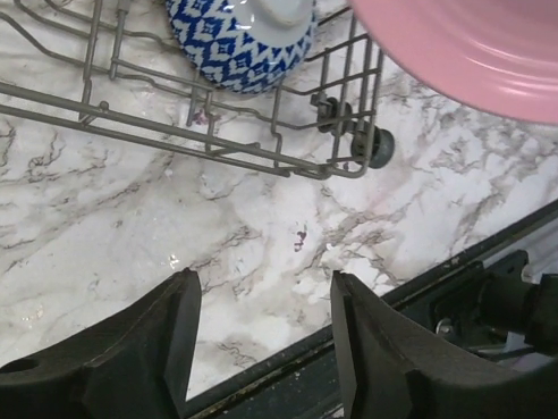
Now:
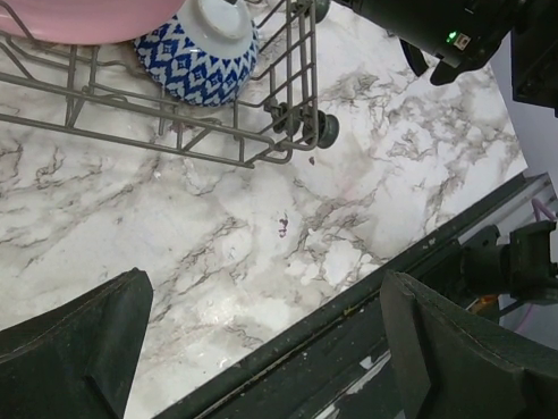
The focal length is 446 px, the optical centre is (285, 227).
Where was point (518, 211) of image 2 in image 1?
[552, 236]
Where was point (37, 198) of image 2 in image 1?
[28, 192]
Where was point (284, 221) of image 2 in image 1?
[302, 234]
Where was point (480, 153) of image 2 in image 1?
[530, 169]
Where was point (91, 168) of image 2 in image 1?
[93, 161]
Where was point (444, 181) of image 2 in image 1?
[484, 198]
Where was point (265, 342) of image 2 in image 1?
[259, 361]
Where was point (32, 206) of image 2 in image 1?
[20, 201]
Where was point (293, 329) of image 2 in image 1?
[290, 348]
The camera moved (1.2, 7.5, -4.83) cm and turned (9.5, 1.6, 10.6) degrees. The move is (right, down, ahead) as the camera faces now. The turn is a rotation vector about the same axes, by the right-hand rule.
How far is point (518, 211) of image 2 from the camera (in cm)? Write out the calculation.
Match in image 1: (552, 236)
Lens distortion: small
With the camera's turn undone = (552, 236) rotated by (-9.5, -1.6, -10.6) degrees = (541, 261)
Shift in y = 261 - 211 = 50 px
Pixels from centre = 261 - 227 = 34 px
Depth = (focal length × move down - pixels from centre × move ahead) / shift = (446 × 7.5 - 34 × (-4.83)) / 50 = (3345 - (-164.22)) / 50 = 3509.22 / 50 = 70.2 cm
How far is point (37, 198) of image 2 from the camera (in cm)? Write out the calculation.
Match in image 1: (28, 192)
Lens distortion: small
With the camera's turn undone = (28, 192) rotated by (-9.5, -1.6, -10.6) degrees = (13, 316)
Shift in y = 316 - 198 = 118 px
Pixels from centre = 316 - 227 = 89 px
Depth = (focal length × move down - pixels from centre × move ahead) / shift = (446 × 7.5 - 89 × (-4.83)) / 118 = (3345 - (-429.87)) / 118 = 3774.87 / 118 = 32.0 cm
